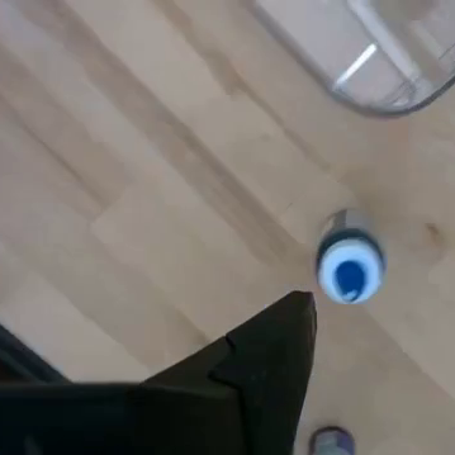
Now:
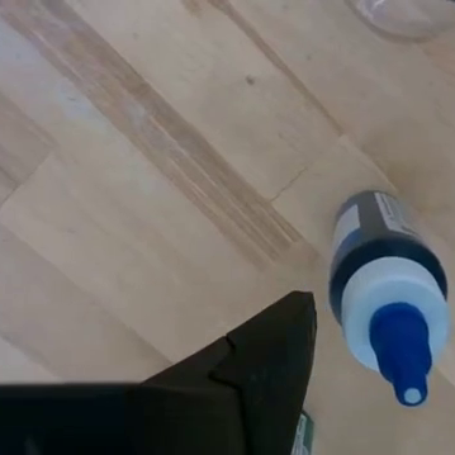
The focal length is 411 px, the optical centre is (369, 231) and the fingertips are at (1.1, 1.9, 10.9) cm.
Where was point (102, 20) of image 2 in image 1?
[171, 101]
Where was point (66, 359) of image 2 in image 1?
[134, 338]
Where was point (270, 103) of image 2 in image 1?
[277, 151]
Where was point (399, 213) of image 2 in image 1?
[365, 224]
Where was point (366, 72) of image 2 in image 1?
[343, 132]
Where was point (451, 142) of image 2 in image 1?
[401, 177]
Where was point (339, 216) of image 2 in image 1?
[324, 225]
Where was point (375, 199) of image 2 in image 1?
[347, 213]
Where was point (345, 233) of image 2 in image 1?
[327, 238]
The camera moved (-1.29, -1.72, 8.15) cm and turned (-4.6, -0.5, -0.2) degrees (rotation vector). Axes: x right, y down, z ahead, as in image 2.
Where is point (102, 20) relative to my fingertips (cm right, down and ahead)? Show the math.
Match in image 1: (171, 101)
Lens distortion: small
Corrected for the turn = (171, 101) rotated by (4.6, 0.5, 0.2) degrees = (170, 64)
Disparity in x = 170 - 102 = 68 px
Pixels from centre = 170 - 369 = -199 px
Depth = (focal length * move right - pixels from centre * move ahead) / disparity = (411 * (-1.29) - (-199) * 8.15) / 68 = (-530.19 - (-1621.85)) / 68 = 1091.66 / 68 = 16.1 cm
Right of the camera ≈ -10.7 cm
Down from the camera ≈ -8.4 cm
Offset = (right, down, depth) - fingertips = (-10.7, -8.4, 16.1) - (1.1, 1.9, 10.9) = (-11.8, -10.3, 5.2) cm
Between the fingers? no
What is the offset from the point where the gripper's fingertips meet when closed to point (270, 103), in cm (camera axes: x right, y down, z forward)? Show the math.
Match in image 1: (277, 151)
Lens distortion: small
Corrected for the turn = (277, 151) rotated by (4.6, 0.5, 0.2) degrees = (279, 116)
Disparity in y = 116 - 103 = 13 px
Pixels from centre = 116 - 231 = -115 px
Depth = (focal length * move down - pixels from centre * move ahead) / disparity = (411 * (-1.72) - (-115) * 8.15) / 13 = (-706.92 - (-937.25)) / 13 = 230.33 / 13 = 17.7 cm
Right of the camera = (x - centre x) * depth / focal length = (270 - 369) * 17.7 / 411 = -4.3 cm
Down from the camera = (y - centre y) * depth / focal length = (103 - 231) * 17.7 / 411 = -5.5 cm
Offset = (right, down, depth) - fingertips = (-4.3, -5.5, 17.7) - (1.1, 1.9, 10.9) = (-5.4, -7.4, 6.8) cm
Between the fingers? no
